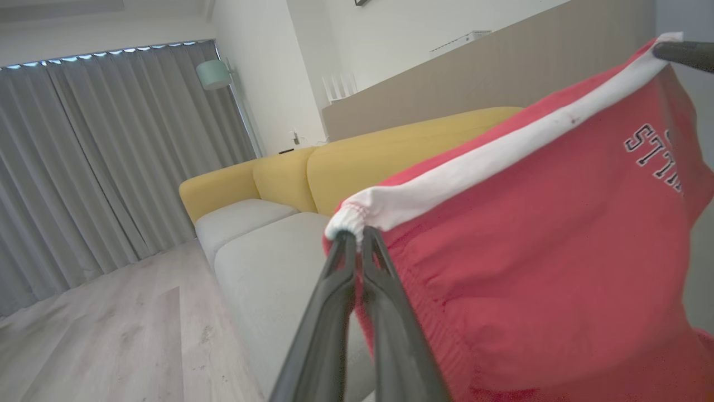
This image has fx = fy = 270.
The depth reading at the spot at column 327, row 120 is 1.8 meters.
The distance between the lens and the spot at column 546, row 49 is 0.7 meters.
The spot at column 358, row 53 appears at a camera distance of 1.7 meters.
